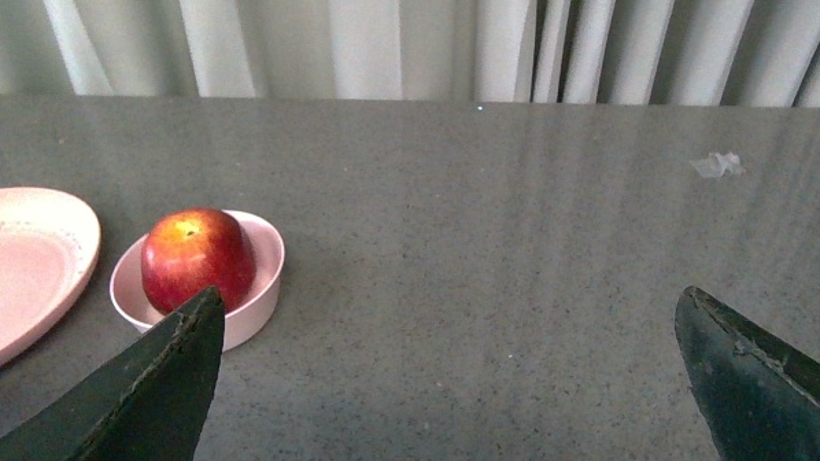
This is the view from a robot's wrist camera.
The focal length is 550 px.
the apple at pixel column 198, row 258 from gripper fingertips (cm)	29.1
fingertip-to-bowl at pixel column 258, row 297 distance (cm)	28.0
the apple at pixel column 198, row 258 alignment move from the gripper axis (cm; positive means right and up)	(-14.3, -15.1)
